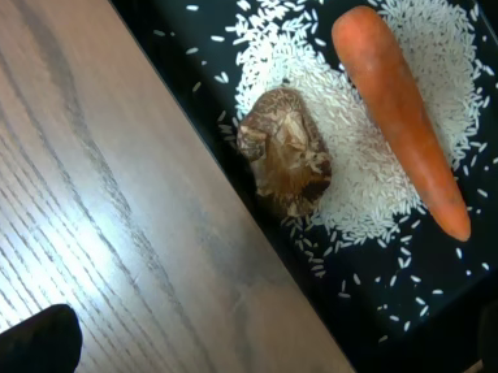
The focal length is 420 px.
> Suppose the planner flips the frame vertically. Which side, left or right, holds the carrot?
right
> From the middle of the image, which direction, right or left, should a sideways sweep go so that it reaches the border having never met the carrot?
left
